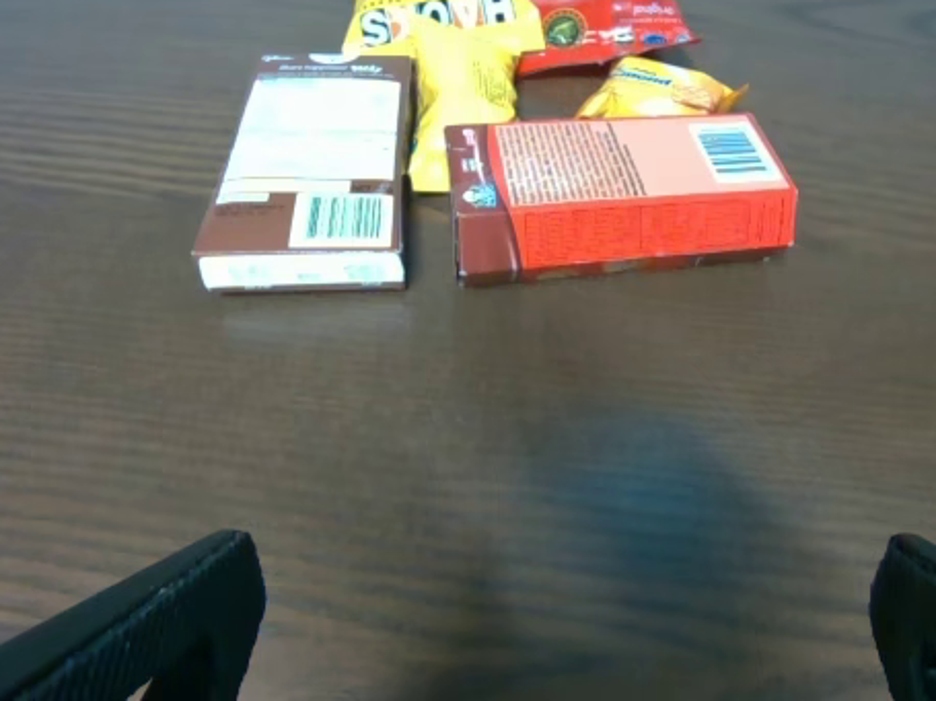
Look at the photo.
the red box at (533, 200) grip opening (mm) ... 66
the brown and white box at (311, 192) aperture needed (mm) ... 73
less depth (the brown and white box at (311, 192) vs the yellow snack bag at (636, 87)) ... brown and white box
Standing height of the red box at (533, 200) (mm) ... 44
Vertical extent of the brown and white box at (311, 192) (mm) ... 29
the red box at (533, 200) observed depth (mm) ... 254
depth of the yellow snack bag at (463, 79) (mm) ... 320
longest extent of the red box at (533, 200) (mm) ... 137
